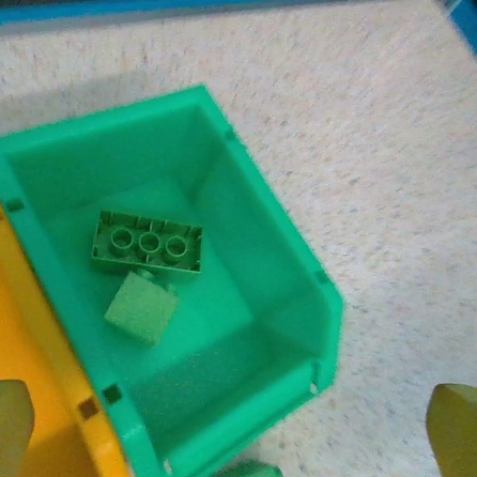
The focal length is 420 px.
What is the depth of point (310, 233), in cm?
31.0
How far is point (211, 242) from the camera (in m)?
0.278
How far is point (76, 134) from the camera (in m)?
0.198
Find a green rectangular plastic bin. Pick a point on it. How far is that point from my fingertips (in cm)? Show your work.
Where the fingertips would meet: at (228, 405), depth ≈ 9.3 cm
Green rectangular plastic bin: at (292, 264), depth ≈ 21.3 cm
Ahead = object depth - fingertip depth = 21.3 - 9.3 = 12.0 cm
Right of the fingertips ≈ 3.5 cm
Down from the fingertips ≈ -2.8 cm
Distance = √(ahead² + right² + down²) = √(12.0² + 3.5² + (-2.8)²) = 12.8 cm
